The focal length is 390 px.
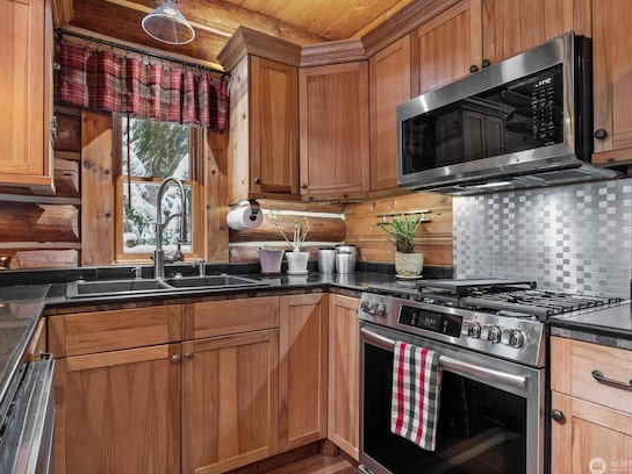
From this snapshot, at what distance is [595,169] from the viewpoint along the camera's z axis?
1493mm

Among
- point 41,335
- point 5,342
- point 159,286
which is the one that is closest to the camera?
point 5,342

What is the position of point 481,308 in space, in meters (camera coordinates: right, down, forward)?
(0.58, 0.25, 1.40)

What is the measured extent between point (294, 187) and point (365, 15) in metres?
1.42

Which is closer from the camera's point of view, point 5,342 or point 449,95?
point 5,342

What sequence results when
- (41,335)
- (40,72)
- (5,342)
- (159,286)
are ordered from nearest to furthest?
1. (5,342)
2. (41,335)
3. (40,72)
4. (159,286)

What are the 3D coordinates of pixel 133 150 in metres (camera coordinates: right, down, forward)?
(-1.11, -0.52, 2.34)

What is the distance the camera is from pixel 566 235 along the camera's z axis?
69.0 inches

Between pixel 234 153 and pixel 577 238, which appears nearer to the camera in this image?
pixel 577 238

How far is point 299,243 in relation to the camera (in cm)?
271

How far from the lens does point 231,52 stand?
2.46 metres

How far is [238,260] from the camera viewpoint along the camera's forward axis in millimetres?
2610

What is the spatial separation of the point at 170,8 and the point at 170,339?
4.90 feet

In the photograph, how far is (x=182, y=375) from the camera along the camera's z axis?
5.66 ft

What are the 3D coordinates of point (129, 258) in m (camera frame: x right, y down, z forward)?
(-1.10, 0.13, 2.28)

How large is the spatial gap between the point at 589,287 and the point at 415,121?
41.9 inches

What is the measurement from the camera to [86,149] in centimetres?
215

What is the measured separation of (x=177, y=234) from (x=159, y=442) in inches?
47.9

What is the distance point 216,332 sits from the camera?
71.2 inches

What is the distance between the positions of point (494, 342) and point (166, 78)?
2.24 metres

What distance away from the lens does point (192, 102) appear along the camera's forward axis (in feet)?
7.91

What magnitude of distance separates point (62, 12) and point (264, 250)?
1.65m
